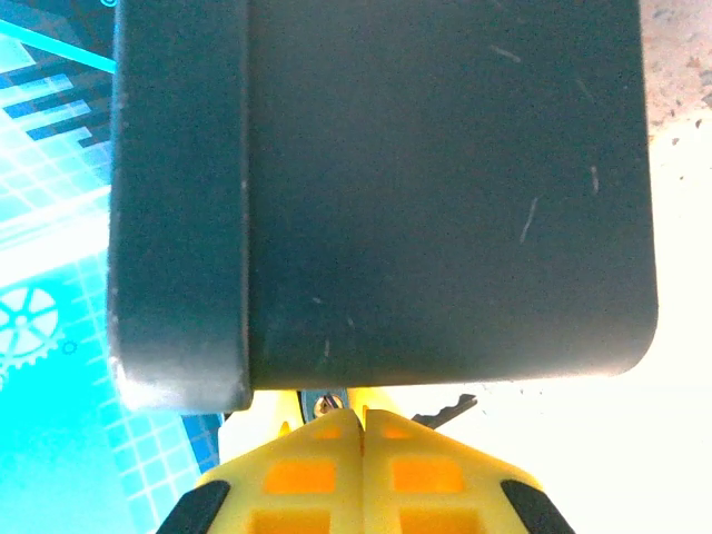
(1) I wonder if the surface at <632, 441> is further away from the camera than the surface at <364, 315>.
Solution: yes
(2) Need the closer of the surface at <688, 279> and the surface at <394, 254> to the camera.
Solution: The surface at <394, 254>, it seems.
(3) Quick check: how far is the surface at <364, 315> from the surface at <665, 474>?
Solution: Looks like 147 millimetres.
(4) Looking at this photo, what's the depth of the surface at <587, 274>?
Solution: It's 58 millimetres away.
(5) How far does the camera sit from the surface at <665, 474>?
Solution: Maybe 143 millimetres.
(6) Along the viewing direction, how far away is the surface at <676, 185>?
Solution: Looks like 100 millimetres.
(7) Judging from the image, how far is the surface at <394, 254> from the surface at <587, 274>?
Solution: ~26 millimetres
